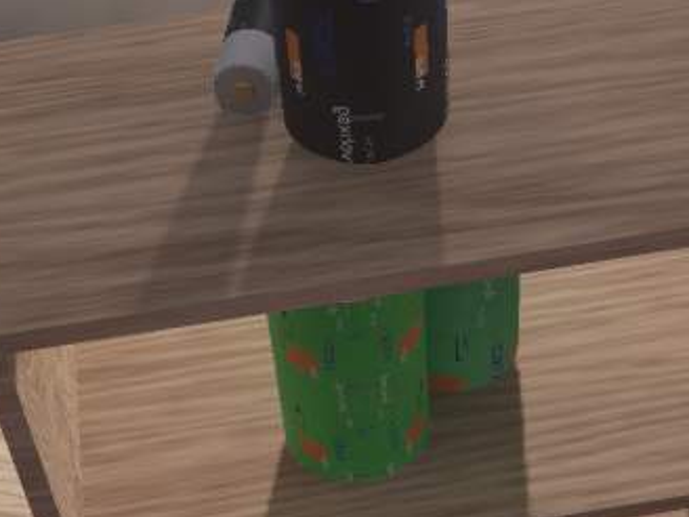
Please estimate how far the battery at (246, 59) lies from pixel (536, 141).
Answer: 11.5cm.
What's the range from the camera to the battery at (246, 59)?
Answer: 60.7cm.
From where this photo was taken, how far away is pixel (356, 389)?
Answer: 64.3cm.
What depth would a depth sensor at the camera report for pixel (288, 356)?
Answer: 64.4cm.
